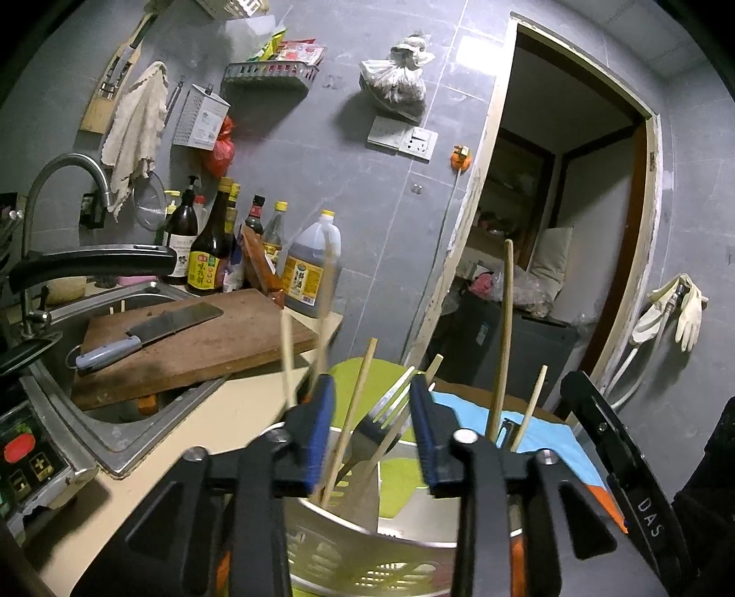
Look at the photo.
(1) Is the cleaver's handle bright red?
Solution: No, the cleaver's handle is greyish-blue.
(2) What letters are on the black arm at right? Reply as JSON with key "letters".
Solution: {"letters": "DAS"}
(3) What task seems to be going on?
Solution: A gripper seems to be handling chopsticks and utensils in a holder.
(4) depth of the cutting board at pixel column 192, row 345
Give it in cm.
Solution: approximately 33.5 centimeters
